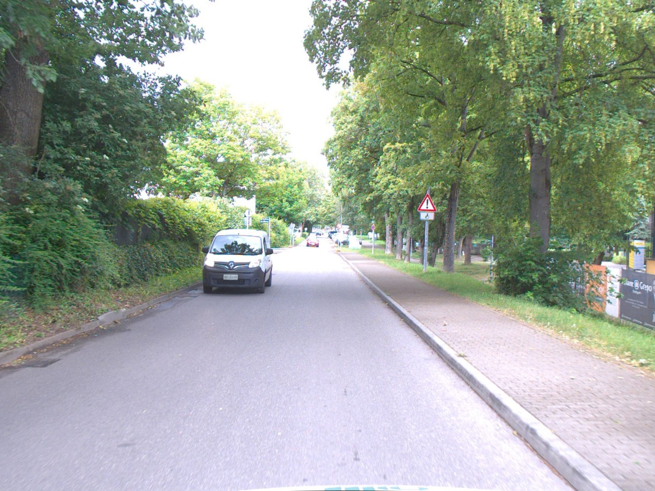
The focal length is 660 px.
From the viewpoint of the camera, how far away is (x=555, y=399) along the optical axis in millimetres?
5952

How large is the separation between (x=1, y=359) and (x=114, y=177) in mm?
5345

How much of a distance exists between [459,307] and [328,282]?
10.3m

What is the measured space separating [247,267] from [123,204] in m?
5.22

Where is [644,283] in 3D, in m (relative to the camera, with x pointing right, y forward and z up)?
(11.02, 22.76, -1.25)

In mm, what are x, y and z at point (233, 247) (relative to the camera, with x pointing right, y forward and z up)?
(-3028, 21281, -50)

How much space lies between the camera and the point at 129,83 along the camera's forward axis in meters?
12.8

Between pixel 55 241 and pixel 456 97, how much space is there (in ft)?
46.4

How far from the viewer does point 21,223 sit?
37.3 ft

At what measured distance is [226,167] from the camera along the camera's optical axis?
56.3 metres

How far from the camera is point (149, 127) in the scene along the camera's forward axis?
13140mm

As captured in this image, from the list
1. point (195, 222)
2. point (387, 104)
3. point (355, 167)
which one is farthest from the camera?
point (355, 167)

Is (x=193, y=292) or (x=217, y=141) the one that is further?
(x=217, y=141)

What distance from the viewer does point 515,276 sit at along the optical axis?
57.9 ft

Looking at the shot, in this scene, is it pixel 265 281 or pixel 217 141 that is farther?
pixel 217 141

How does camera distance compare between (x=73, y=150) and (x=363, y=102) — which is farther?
(x=363, y=102)

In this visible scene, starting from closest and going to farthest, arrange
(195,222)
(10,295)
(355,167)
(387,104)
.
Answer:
(10,295)
(195,222)
(387,104)
(355,167)

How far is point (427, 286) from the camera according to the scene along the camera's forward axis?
21138 millimetres

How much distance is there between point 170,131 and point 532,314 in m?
8.38

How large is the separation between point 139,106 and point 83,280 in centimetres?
335

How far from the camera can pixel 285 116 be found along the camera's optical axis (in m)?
57.5

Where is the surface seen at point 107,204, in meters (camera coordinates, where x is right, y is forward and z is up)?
(-4.83, 14.65, 0.86)

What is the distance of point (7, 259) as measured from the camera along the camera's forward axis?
356 inches
